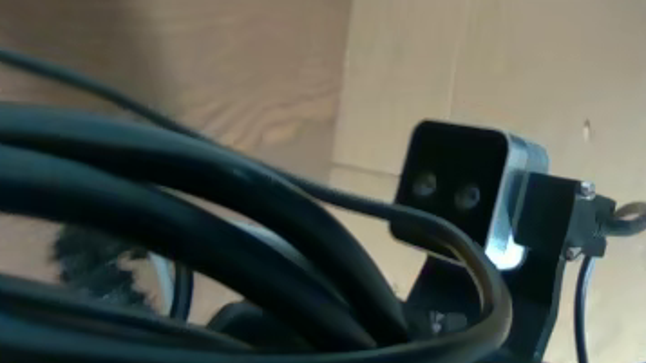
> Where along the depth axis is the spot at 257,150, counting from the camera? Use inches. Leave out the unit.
25.1
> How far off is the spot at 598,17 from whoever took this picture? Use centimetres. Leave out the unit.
75.1
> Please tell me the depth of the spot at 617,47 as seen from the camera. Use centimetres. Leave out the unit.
75.0
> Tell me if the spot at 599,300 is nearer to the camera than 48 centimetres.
no
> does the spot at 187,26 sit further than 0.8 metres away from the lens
no
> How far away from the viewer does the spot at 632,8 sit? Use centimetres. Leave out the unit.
73.4
